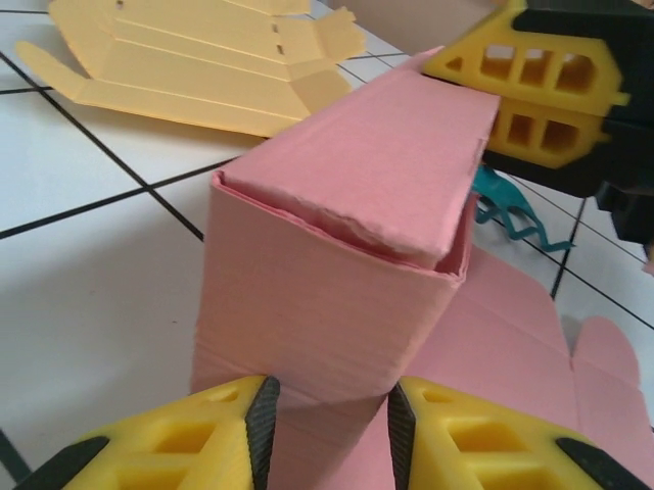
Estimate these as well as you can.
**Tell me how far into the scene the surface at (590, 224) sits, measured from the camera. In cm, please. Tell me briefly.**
Measured from the camera, the surface at (590, 224) is 36.8 centimetres away.

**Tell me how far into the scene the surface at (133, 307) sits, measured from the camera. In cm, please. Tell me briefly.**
Measured from the camera, the surface at (133, 307) is 15.4 centimetres away.

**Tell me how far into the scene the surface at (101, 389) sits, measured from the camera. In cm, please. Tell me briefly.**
Measured from the camera, the surface at (101, 389) is 13.0 centimetres away.

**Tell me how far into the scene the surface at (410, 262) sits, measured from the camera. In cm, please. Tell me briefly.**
Measured from the camera, the surface at (410, 262) is 6.3 centimetres away.

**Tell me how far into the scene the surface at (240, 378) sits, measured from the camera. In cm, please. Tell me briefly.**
Measured from the camera, the surface at (240, 378) is 9.0 centimetres away.

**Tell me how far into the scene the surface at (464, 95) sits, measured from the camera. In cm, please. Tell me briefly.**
Measured from the camera, the surface at (464, 95) is 12.8 centimetres away.

